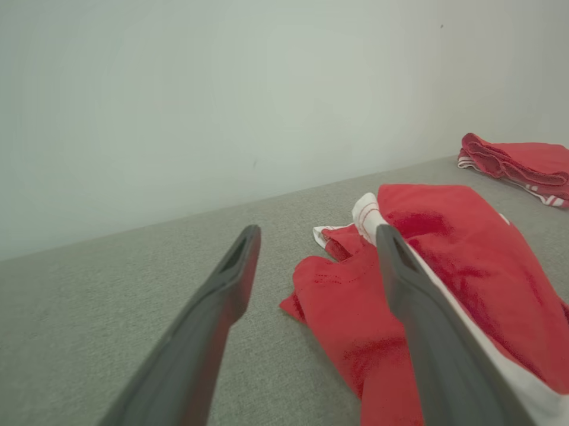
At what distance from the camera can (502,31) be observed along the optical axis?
22.11 inches

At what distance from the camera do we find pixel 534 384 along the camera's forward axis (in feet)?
0.32

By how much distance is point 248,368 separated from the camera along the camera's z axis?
0.17m

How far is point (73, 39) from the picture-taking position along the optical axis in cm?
35.9

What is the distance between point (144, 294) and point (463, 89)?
0.70m

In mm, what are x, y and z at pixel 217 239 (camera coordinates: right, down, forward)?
(-64, 26, 283)

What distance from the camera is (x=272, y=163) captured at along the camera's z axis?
1.712ft

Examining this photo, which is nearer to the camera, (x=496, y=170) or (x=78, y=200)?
(x=496, y=170)

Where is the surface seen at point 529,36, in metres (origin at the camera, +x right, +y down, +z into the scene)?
(0.555, -0.406, 0.591)

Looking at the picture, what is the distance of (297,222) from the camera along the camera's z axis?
0.30 meters

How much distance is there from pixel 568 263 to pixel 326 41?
440mm

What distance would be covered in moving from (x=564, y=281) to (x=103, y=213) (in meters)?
0.57

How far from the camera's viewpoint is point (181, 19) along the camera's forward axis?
38.7 centimetres

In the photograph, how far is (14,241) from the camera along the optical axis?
0.43 m

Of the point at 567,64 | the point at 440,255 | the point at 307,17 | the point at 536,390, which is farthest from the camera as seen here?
the point at 567,64

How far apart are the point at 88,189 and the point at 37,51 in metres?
0.17

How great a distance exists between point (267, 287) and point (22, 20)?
407 mm

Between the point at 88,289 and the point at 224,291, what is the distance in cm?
20.7

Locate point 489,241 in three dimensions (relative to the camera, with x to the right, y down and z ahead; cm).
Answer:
(11.4, 1.6, 14.6)

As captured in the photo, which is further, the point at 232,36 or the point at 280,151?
the point at 280,151

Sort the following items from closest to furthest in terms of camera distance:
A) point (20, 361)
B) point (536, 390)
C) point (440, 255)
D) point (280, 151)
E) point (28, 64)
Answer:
point (536, 390) < point (440, 255) < point (20, 361) < point (28, 64) < point (280, 151)

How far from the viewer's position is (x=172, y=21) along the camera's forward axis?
1.263ft
